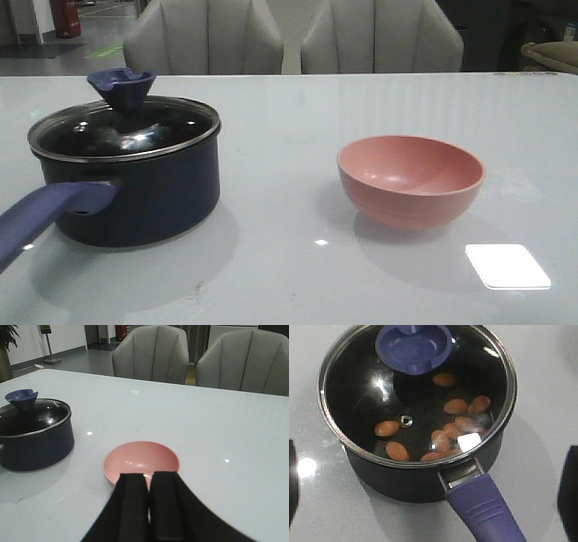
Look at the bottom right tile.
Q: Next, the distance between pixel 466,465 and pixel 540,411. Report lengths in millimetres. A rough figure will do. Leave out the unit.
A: 147
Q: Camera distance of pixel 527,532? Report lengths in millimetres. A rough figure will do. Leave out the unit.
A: 423
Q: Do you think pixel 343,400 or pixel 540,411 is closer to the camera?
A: pixel 343,400
